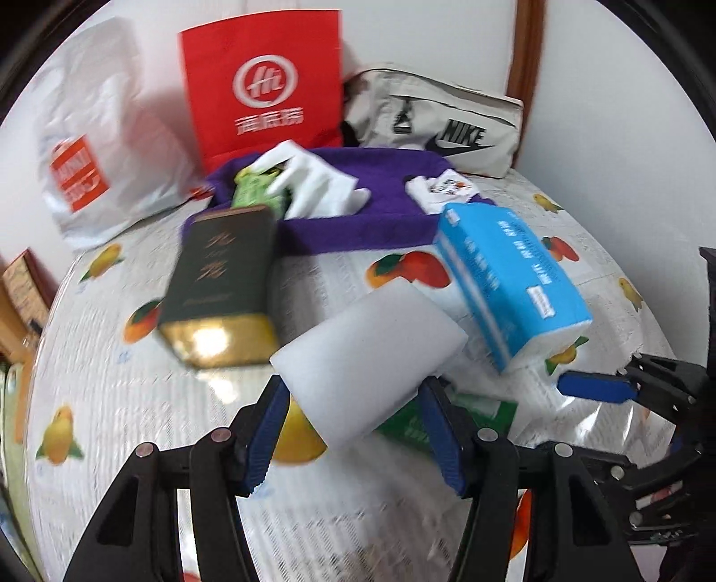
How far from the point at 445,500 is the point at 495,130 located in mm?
542

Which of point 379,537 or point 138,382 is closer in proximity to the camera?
point 379,537

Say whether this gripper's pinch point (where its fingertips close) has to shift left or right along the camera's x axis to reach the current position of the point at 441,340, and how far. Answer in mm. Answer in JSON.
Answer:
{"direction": "right", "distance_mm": 40}

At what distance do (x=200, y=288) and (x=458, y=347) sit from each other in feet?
0.500

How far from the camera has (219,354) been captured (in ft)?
0.569

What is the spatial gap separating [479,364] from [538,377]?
59mm

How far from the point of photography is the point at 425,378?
0.364 feet

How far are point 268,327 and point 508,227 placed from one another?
8.64 inches

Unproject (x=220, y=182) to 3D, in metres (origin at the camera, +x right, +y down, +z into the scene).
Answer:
(-0.166, -0.160, 0.287)

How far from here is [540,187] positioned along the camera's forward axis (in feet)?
1.820

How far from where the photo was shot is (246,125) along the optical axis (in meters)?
0.314

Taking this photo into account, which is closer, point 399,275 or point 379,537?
point 379,537

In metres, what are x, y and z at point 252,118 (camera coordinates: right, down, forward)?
(-0.147, -0.280, 0.309)

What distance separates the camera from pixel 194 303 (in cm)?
14.7

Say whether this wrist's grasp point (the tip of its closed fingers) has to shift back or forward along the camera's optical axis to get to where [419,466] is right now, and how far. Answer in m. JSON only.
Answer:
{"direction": "forward", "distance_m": 0.020}

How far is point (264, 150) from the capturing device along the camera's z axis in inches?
14.03

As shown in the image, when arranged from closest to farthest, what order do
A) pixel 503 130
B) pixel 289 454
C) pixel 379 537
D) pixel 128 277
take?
pixel 379 537 → pixel 289 454 → pixel 128 277 → pixel 503 130

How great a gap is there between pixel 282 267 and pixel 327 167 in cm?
12.1

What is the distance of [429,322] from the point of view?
4.87 inches

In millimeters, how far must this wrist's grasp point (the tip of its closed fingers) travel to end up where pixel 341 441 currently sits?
37

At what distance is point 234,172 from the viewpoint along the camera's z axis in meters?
0.336

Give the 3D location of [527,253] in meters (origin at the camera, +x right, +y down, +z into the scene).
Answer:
(0.147, -0.049, 0.196)

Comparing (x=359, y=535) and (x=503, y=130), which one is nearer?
(x=359, y=535)

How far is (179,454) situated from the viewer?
6.6cm

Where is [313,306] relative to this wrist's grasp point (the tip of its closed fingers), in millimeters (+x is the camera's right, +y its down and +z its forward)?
(-34, -38, 97)

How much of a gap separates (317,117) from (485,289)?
350mm

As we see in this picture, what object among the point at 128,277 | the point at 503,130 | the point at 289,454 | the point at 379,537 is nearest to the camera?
the point at 379,537
